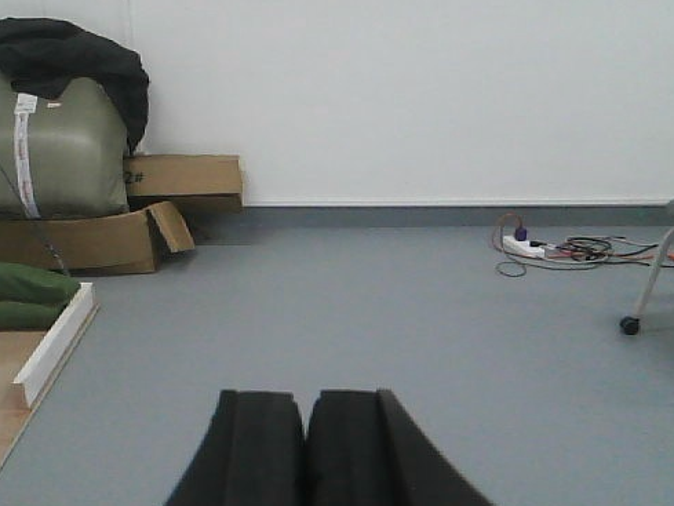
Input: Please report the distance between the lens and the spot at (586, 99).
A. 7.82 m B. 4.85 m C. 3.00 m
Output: C. 3.00 m
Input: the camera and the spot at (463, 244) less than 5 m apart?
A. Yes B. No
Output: A. Yes
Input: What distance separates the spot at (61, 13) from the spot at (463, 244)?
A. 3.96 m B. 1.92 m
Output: B. 1.92 m
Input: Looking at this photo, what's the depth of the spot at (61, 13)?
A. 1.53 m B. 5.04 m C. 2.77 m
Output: C. 2.77 m
